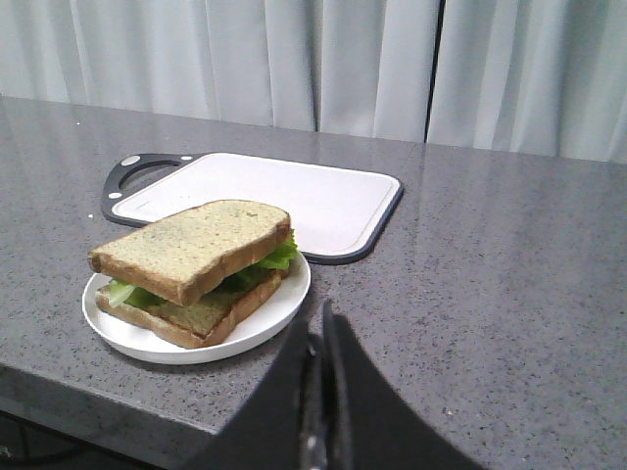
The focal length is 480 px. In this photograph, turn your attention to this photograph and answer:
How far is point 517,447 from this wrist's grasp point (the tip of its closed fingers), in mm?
230

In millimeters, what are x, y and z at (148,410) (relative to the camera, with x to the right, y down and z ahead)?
(-104, 120, 311)

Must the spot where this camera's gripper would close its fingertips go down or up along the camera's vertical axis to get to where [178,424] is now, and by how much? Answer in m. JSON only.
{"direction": "down", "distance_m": 0.094}

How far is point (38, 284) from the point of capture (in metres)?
0.438

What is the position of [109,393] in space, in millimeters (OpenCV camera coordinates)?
(-134, 113, 323)

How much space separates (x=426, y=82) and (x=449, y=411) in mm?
582

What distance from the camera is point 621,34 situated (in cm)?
65.5

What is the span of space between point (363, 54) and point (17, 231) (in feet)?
1.850

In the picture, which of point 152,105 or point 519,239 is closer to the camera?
point 519,239

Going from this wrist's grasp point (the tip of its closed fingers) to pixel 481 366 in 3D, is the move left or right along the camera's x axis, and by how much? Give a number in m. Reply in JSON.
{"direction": "right", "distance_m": 0.118}

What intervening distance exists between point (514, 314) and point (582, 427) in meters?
0.112

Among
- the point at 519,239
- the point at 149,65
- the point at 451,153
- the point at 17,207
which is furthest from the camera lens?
the point at 149,65

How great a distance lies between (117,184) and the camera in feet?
2.024

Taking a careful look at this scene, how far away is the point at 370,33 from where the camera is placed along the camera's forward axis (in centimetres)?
77.9

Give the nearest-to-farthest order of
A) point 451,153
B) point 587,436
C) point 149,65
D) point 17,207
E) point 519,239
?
point 587,436, point 519,239, point 17,207, point 451,153, point 149,65

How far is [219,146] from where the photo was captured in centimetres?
79.2

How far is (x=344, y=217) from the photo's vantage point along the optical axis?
54.3 centimetres

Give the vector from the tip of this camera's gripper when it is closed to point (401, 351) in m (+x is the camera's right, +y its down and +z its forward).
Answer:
(0.064, 0.063, 0.243)

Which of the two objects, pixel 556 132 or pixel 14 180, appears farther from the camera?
pixel 556 132

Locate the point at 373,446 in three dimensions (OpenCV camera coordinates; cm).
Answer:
(0.8, 3.0, 6.5)

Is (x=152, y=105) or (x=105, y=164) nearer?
(x=105, y=164)

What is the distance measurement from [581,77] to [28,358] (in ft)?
2.461

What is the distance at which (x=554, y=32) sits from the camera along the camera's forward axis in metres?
0.672

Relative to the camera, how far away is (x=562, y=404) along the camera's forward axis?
31.5 centimetres

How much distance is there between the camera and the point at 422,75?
0.765 meters

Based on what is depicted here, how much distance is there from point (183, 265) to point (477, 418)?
0.717ft

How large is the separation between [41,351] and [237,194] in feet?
0.974
